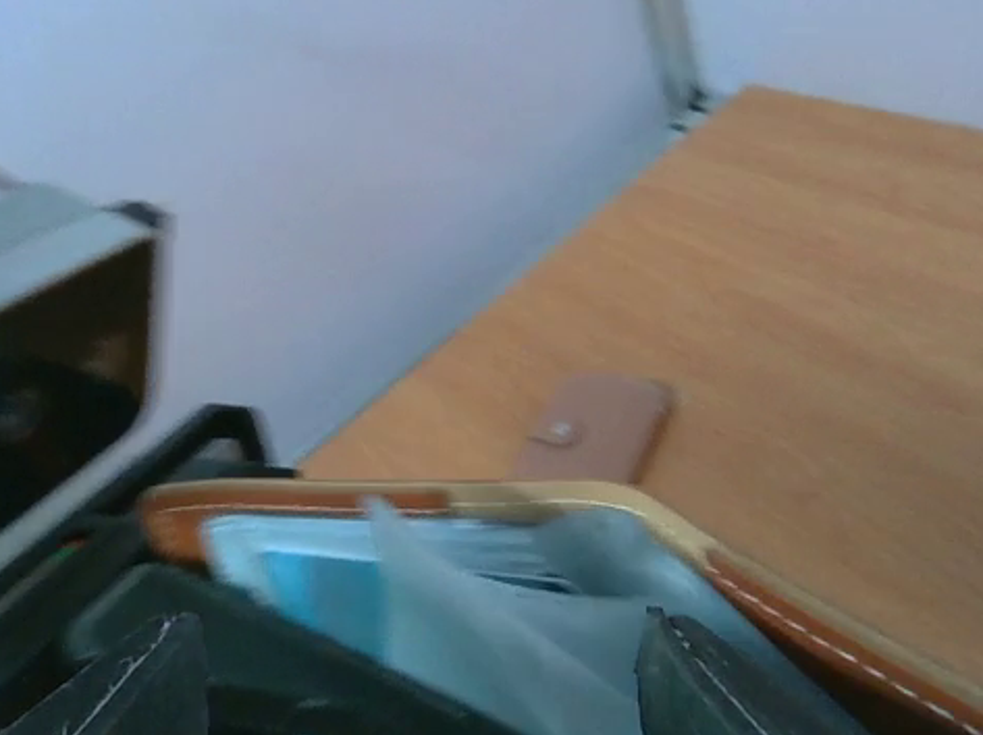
### How far laterally do the gripper fingers have to travel to be aligned with the blue card at (314, 586)?
1.8 cm to the left.

### Compute the distance along the gripper's forward axis from the finger tips to the blue card at (314, 586).
3.7 cm.

